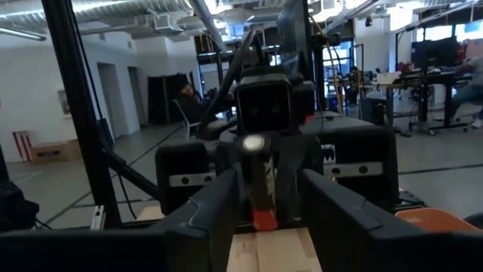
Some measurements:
The up/down offset of the black-and-copper AA battery at pixel (253, 143) from the tool axis, in the gripper's frame, is 1.6 centimetres up.
In the left-right direction, the black-and-copper AA battery at pixel (253, 143) is displaced from the claw by 0.6 centimetres left.
